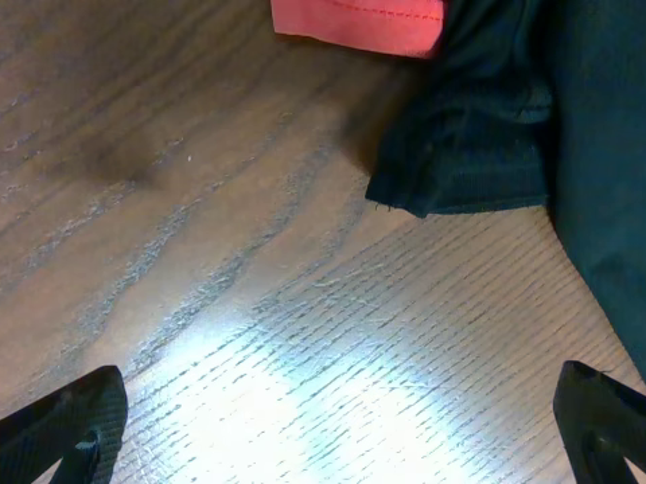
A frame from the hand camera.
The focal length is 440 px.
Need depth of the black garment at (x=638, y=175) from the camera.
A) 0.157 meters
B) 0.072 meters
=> A
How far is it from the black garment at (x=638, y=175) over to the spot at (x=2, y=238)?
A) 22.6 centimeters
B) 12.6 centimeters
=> A
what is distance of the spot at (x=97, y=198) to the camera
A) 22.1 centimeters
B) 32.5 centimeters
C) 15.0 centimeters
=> C
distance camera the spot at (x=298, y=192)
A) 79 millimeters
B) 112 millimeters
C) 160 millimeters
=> C
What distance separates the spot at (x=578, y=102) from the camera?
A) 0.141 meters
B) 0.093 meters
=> A
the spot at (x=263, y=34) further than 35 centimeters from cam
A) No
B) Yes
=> A
